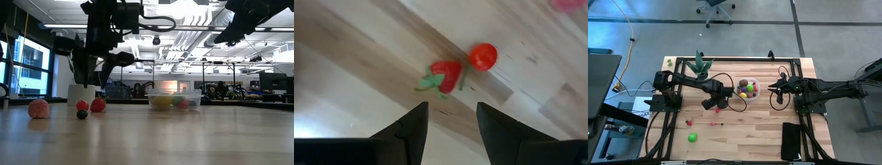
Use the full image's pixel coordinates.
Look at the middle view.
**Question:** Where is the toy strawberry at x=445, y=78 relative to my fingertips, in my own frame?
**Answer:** Left by 1 centimetre, up by 1 centimetre, forward by 5 centimetres.

